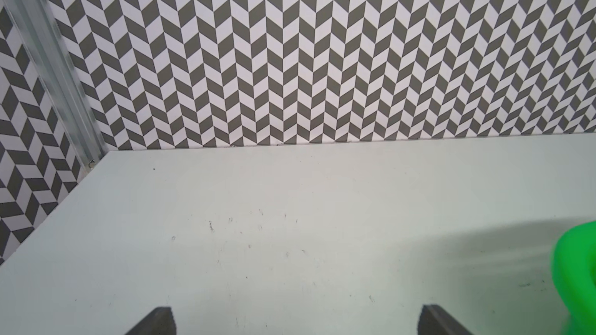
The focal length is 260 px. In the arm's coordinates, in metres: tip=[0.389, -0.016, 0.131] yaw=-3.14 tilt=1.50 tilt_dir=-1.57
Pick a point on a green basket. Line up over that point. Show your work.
Green basket: pixel (580, 287)
Spot straight below the gripper: below the image
Offset right in the image ~ 0.170 m
Offset up in the image ~ 0.032 m
Image right, in the arm's axes = (cos(yaw), sin(yaw)) = (cos(-3.14), sin(-3.14)) = (-1.000, -0.002)
Image up, in the arm's axes = (-sin(yaw), cos(yaw)) = (0.002, -1.000)
Move = offset right * image right + offset up * image up = 0.170 * (-1.000, -0.002) + 0.032 * (0.002, -1.000) = (-0.170, -0.032) m
Goal = tip + move = (0.389, -0.016) + (-0.170, -0.032) = (0.219, -0.048) m
Length of the move = sqrt((-0.170)**2 + (-0.032)**2) = 0.173 m
Lined up before moving (within 0.02 m)? 0.173 >= 0.02, so no
